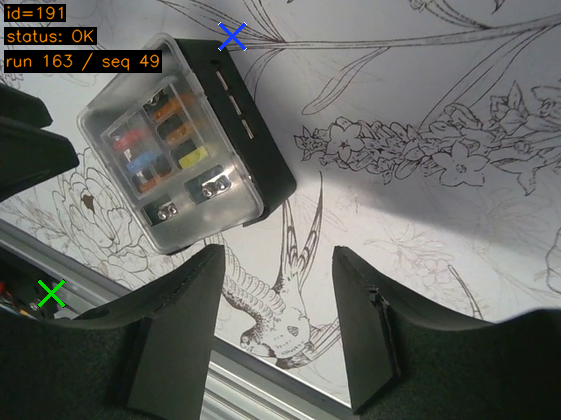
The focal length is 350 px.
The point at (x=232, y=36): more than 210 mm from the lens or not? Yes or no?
No.
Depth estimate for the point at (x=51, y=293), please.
Around 356 mm.
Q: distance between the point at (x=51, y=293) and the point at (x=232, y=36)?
Around 336 mm.
